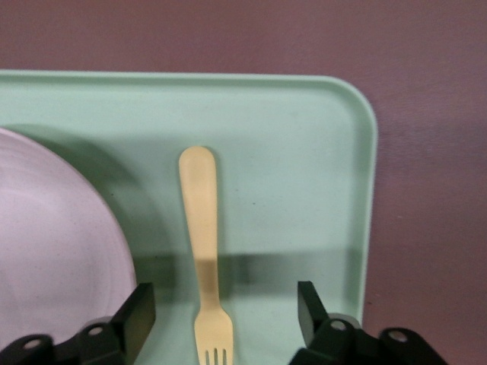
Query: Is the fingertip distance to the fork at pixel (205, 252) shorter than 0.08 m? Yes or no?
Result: yes
